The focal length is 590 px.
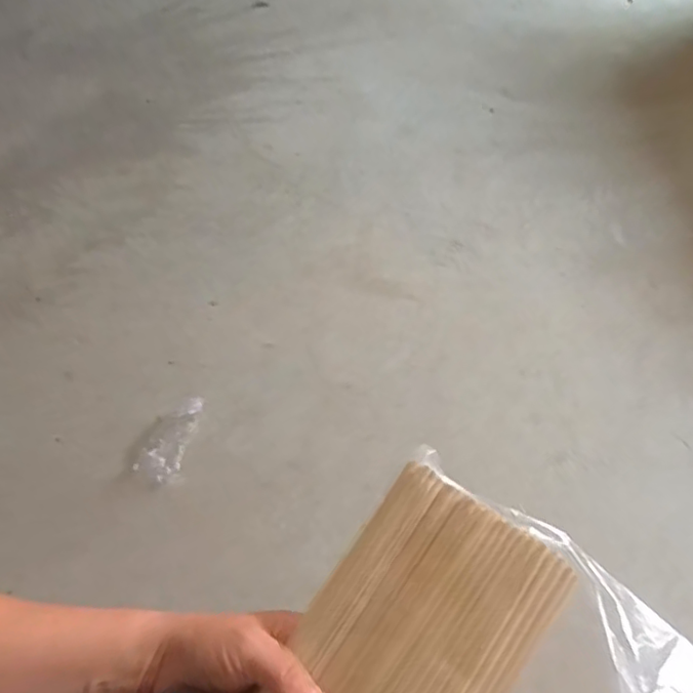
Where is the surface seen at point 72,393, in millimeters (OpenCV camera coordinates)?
(-744, 127, 1605)

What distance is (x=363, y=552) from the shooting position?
36.0cm

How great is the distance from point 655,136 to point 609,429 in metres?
1.17

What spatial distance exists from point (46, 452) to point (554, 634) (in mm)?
1506

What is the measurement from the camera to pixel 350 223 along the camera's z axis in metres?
1.83

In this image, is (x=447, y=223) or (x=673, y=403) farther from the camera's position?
(x=447, y=223)

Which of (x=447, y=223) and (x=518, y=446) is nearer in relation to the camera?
(x=518, y=446)

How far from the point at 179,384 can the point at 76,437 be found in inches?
11.49

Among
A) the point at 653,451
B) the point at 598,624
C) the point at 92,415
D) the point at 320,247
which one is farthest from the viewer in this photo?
the point at 320,247

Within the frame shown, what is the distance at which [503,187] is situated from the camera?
1.75 m

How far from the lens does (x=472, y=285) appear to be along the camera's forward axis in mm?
1723

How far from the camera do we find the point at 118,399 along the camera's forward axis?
1.60m

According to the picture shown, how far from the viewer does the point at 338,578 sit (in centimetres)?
35.8

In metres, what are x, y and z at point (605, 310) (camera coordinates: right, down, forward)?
(0.746, -0.105, 1.705)

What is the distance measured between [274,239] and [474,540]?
1.52m

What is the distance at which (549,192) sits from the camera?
1.84 m

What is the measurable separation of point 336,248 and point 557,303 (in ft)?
2.22

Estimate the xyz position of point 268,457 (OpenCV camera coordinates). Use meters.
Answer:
(-0.198, 0.281, 1.496)

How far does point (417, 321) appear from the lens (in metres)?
1.64

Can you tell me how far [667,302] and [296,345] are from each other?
105.9 centimetres

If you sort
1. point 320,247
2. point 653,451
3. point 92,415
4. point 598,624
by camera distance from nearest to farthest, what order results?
1. point 598,624
2. point 653,451
3. point 92,415
4. point 320,247

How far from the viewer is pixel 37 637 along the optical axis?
346 millimetres
